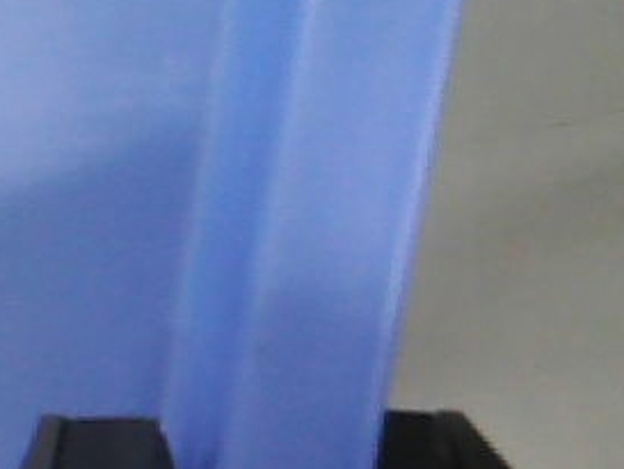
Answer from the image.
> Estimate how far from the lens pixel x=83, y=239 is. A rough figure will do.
Around 16 centimeters
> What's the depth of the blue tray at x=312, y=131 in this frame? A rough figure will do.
Around 10 centimeters
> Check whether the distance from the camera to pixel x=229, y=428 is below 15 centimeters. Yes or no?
Yes
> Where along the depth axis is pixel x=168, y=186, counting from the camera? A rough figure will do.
Around 16 centimeters
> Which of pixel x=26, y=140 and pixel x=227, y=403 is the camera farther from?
Pixel x=26, y=140
